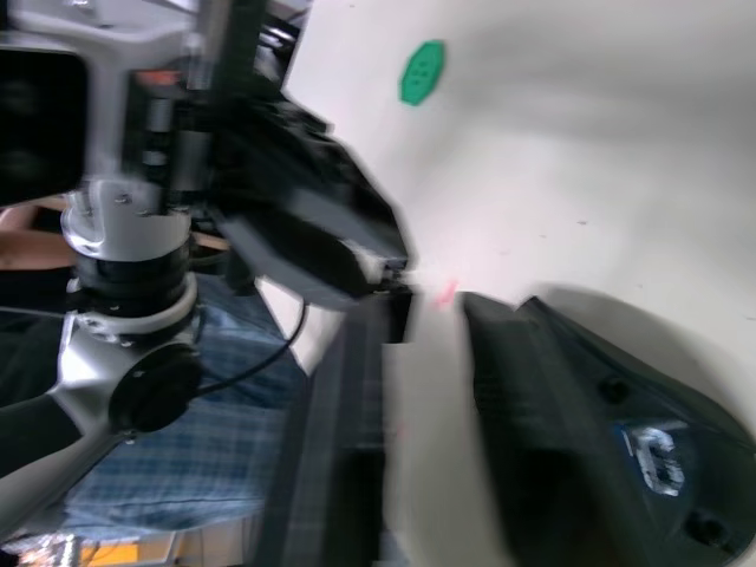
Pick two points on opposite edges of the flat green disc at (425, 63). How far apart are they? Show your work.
True span ~ 4.7 cm
Opposite edges: (407, 103), (437, 40)
Span in pixels = sqrt((437 - 407)**2 + (103 - 40)**2) = 70 px
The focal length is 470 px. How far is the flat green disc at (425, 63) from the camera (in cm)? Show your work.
Depth = focal length * true span / span in pixels = 470 * 4.7 / 70 = 31.6 cm
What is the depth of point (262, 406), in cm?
87.7
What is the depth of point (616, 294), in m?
0.19
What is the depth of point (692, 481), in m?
0.14
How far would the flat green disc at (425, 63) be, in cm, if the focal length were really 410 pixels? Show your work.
Depth = focal length * true span / span in pixels = 410 * 4.7 / 70 = 27.5 cm
